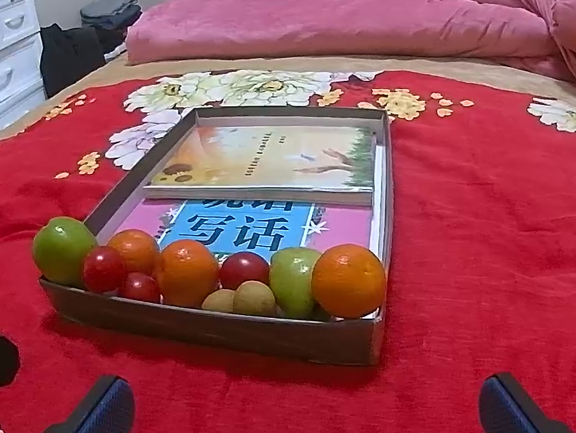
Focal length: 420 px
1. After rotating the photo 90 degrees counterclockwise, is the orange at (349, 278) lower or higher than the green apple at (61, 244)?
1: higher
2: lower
1: higher
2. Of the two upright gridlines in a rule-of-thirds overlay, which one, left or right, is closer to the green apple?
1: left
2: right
1: left
